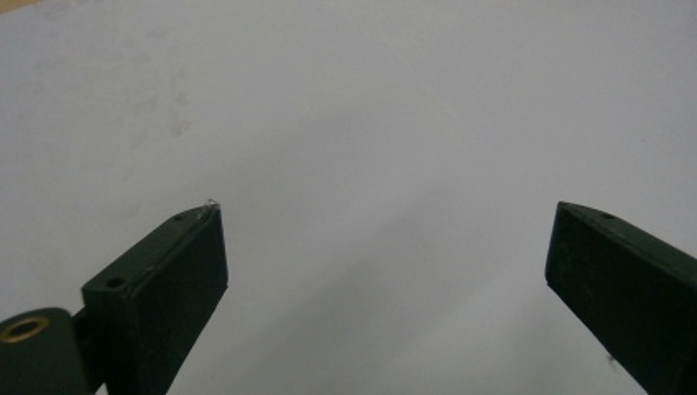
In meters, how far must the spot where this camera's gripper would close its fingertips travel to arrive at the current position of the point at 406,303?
0.052

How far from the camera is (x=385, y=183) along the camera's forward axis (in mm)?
178

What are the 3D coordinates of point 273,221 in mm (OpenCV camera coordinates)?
(-36, 11, 170)

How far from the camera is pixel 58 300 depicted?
0.154 metres

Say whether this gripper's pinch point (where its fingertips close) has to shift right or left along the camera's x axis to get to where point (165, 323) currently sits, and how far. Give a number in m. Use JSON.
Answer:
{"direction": "left", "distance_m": 0.044}

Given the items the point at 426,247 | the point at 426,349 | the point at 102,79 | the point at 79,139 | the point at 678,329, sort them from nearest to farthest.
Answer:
the point at 678,329 → the point at 426,349 → the point at 426,247 → the point at 79,139 → the point at 102,79

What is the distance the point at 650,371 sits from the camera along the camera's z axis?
7.0 cm

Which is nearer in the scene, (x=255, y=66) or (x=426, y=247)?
(x=426, y=247)

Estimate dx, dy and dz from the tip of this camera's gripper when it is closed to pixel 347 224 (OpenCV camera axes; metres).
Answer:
(-0.010, 0.005, 0.054)

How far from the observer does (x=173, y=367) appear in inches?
2.75

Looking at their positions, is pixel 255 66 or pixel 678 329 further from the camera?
pixel 255 66

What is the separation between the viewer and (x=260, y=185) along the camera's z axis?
0.591ft

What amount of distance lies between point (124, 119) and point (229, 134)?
6.6 centimetres

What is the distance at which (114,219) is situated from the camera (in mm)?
173

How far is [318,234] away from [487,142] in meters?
0.101

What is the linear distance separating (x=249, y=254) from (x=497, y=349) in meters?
0.111

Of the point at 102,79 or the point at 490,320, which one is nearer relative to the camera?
the point at 490,320

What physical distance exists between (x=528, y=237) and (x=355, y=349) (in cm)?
9.1

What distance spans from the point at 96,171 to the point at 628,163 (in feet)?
0.901

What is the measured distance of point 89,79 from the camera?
0.733ft

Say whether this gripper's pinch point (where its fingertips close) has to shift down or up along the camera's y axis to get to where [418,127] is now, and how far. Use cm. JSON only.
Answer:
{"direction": "up", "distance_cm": 4.6}

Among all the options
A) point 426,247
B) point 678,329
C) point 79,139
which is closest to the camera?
point 678,329

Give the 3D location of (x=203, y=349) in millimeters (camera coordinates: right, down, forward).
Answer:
(-58, 61, 142)

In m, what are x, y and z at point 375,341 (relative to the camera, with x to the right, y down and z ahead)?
(0.011, 0.057, 0.141)

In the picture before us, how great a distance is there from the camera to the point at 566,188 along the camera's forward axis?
17.2cm

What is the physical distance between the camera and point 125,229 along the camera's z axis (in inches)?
6.69

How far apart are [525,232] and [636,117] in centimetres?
10.2
